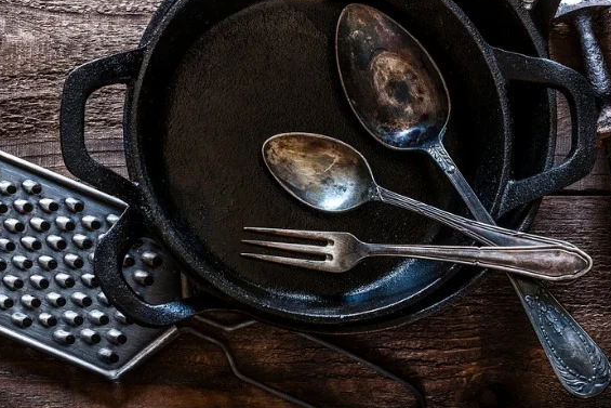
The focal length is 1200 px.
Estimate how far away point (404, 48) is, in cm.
55.3
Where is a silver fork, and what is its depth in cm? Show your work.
Position in the image: (485, 258)
Edges: (241, 240), (590, 264)
Apparent size = sqrt((590 - 241)^2 + (264 - 240)^2) = 350 px
Physical size: about 14.7 cm
Distance from the camera = focal length * physical size / apparent size = 1200 * 14.7 / 350 = 50.4 cm
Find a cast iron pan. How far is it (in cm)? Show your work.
Position in the image: (279, 88)
Edges: (80, 176), (576, 75)
Apparent size = sqrt((576 - 80)^2 + (176 - 75)^2) = 506 px
Physical size: about 23.3 cm
Distance from the camera = focal length * physical size / apparent size = 1200 * 23.3 / 506 = 55.3 cm
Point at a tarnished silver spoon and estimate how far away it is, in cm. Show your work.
Position in the image: (356, 187)
Edges: (263, 149), (590, 267)
Apparent size = sqrt((590 - 263)^2 + (267 - 149)^2) = 348 px
Physical size: about 15.8 cm
Distance from the camera = focal length * physical size / apparent size = 1200 * 15.8 / 348 = 54.5 cm
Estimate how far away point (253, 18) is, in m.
0.564
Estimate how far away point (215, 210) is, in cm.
55.3
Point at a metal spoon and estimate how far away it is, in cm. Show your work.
Position in the image: (397, 91)
Edges: (344, 9), (483, 222)
Apparent size = sqrt((483 - 344)^2 + (222 - 9)^2) = 254 px
Physical size: about 11.7 cm
Distance from the camera = focal length * physical size / apparent size = 1200 * 11.7 / 254 = 55.3 cm
